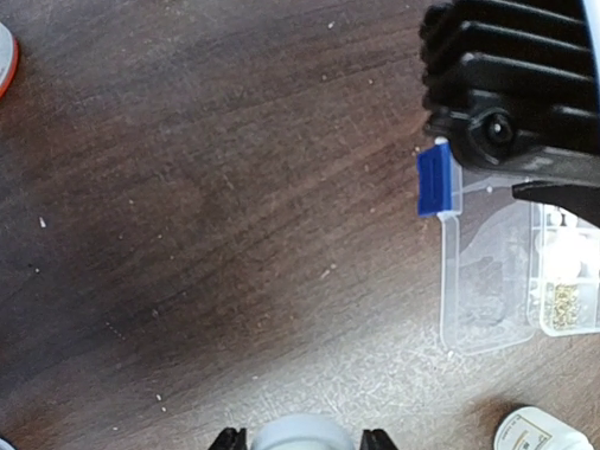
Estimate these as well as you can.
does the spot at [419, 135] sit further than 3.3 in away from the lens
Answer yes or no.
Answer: Yes.
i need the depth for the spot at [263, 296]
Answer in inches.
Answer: About 6.4 in from the camera.
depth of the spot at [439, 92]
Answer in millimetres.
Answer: That's 61 mm.
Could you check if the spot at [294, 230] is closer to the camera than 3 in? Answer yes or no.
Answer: No.
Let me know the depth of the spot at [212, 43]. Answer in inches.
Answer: 6.6 in or so.
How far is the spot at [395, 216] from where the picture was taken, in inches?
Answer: About 6.7 in.
